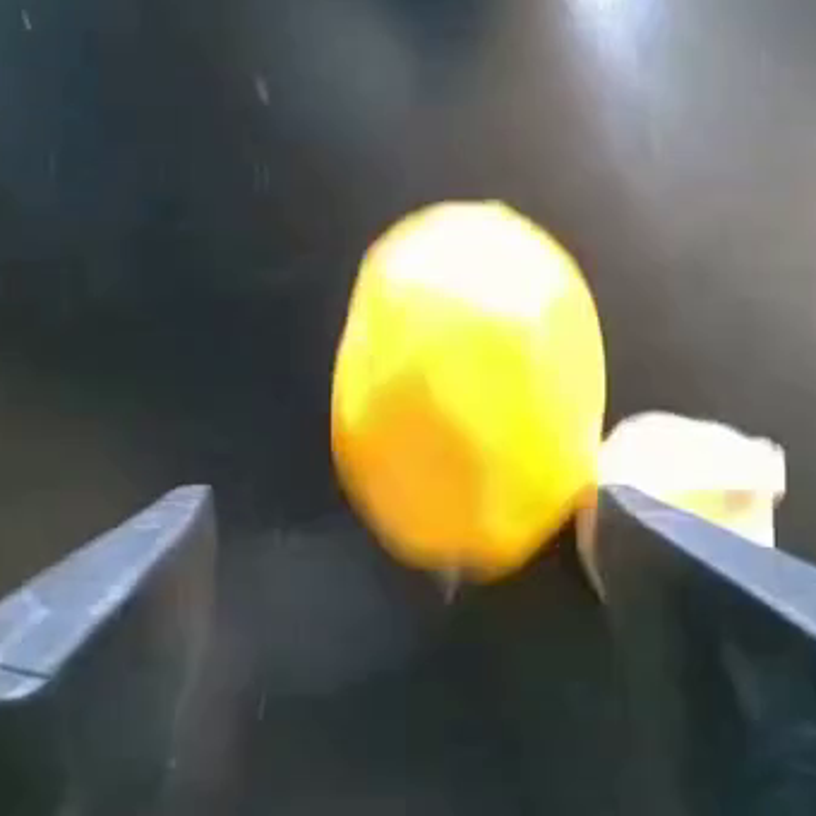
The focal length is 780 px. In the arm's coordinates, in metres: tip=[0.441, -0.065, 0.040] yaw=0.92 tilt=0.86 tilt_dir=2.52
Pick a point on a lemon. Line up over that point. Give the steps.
Lemon: at (469, 385)
Going straight down, the gripper lands at: (413, 549)
Gap right in the image ≈ 0.008 m
Gap up in the image ≈ 0.019 m
Image right, in the arm's axes = (cos(yaw), sin(yaw)) = (cos(0.92), sin(0.92)) = (0.606, 0.796)
Image up, in the arm's axes = (-sin(yaw), cos(yaw)) = (-0.796, 0.606)
Move = gap right × image right + gap up × image up = 0.008 × (0.606, 0.796) + 0.019 × (-0.796, 0.606) = (-0.010, 0.018) m
Goal = tip + move = (0.441, -0.065) + (-0.010, 0.018) = (0.431, -0.047) m
Length of the move = √((-0.010)² + 0.018²) = 0.021 m
Lined up before the move (within 0.02 m)? 0.021 ≥ 0.02, so no
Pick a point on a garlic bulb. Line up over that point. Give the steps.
Garlic bulb: at (690, 474)
Going straight down, the gripper lands at: (413, 549)
Gap right in the image ≈ 0.049 m
Gap up in the image ≈ 0.016 m
Image right, in the arm's axes = (cos(yaw), sin(yaw)) = (cos(0.92), sin(0.92)) = (0.606, 0.796)
Image up, in the arm's axes = (-sin(yaw), cos(yaw)) = (-0.796, 0.606)
Move = gap right × image right + gap up × image up = 0.049 × (0.606, 0.796) + 0.016 × (-0.796, 0.606) = (0.017, 0.049) m
Goal = tip + move = (0.441, -0.065) + (0.017, 0.049) = (0.458, -0.016) m
Length of the move = √(0.017² + 0.049²) = 0.052 m
Lined up before the move (within 0.02 m)? 0.052 ≥ 0.02, so no
